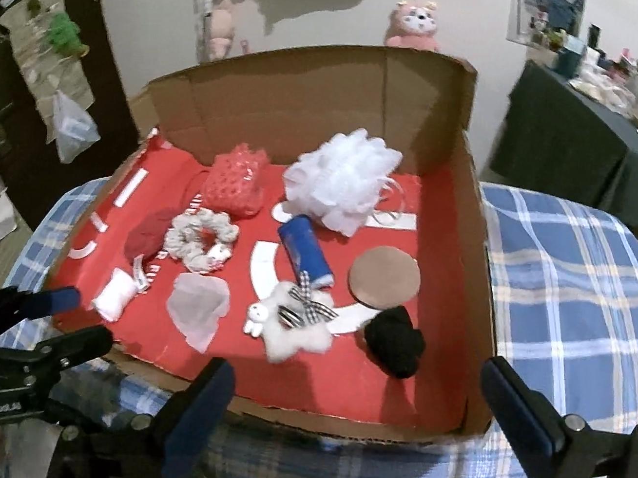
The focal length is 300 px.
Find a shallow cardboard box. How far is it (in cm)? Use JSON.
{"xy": [283, 101], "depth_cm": 25.9}
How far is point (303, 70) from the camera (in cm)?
22.9
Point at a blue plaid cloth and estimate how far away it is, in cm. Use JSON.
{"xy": [587, 328], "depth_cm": 19.4}
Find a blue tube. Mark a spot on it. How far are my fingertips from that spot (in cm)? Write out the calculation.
Where the fingertips would meet: at (359, 356), depth: about 12.9 cm
Blue tube: at (297, 236), depth: about 23.7 cm
Forward = object depth - fingertip depth = 23.7 - 12.9 = 10.8 cm
Right of the fingertips: about -4.9 cm
Down from the fingertips: about -6.7 cm
Distance = sqrt(forward^2 + right^2 + down^2) = sqrt(10.8^2 + (-4.9)^2 + (-6.7)^2) = 13.6 cm
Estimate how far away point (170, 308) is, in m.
0.20
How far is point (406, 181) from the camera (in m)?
0.30
